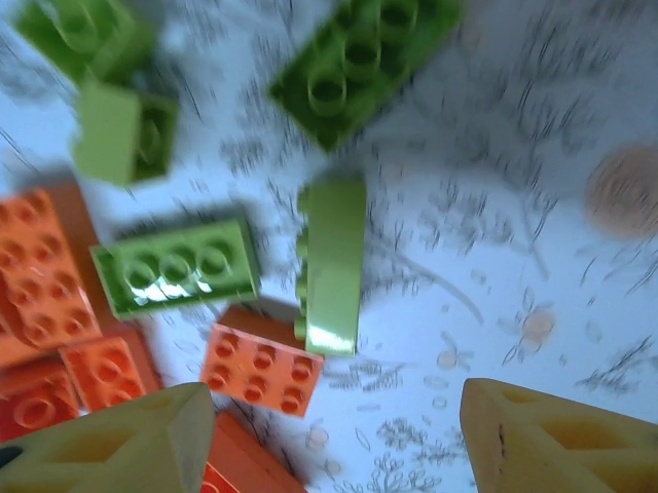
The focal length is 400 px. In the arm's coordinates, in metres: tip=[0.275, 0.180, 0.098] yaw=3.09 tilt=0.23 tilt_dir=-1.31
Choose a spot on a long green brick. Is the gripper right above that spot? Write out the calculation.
Long green brick: at (97, 38)
Spot straight below the gripper: (345, 313)
Error right in the image ≈ -0.083 m
Error up in the image ≈ 0.096 m
Image right, in the arm's axes = (cos(yaw), sin(yaw)) = (cos(3.09), sin(3.09)) = (-0.999, 0.052)
Image up, in the arm's axes = (-sin(yaw), cos(yaw)) = (-0.052, -0.999)
Move = error right × image right + error up × image up = -0.083 × (-0.999, 0.052) + 0.096 × (-0.052, -0.999) = (0.078, -0.100) m
Goal = tip + move = (0.275, 0.180) + (0.078, -0.100) = (0.353, 0.080) m
Distance to move = √(0.078² + (-0.100)²) = 0.127 m
Lined up (within 0.02 m)? 0.127 ≥ 0.02, so no
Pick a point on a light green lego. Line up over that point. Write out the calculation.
Light green lego: at (330, 243)
Spot straight below the gripper: (345, 313)
Error right in the image ≈ -0.005 m
Error up in the image ≈ 0.026 m
Image right, in the arm's axes = (cos(yaw), sin(yaw)) = (cos(3.09), sin(3.09)) = (-0.999, 0.052)
Image up, in the arm's axes = (-sin(yaw), cos(yaw)) = (-0.052, -0.999)
Move = error right × image right + error up × image up = -0.005 × (-0.999, 0.052) + 0.026 × (-0.052, -0.999) = (0.004, -0.026) m
Goal = tip + move = (0.275, 0.180) + (0.004, -0.026) = (0.279, 0.154) m
Distance to move = √(0.004² + (-0.026)²) = 0.026 m
Lined up before the move (within 0.02 m)? 0.026 ≥ 0.02, so no
